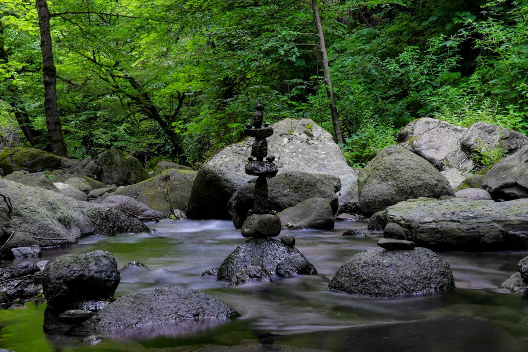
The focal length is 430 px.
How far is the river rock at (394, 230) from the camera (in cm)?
399.2
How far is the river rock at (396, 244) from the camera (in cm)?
388.3
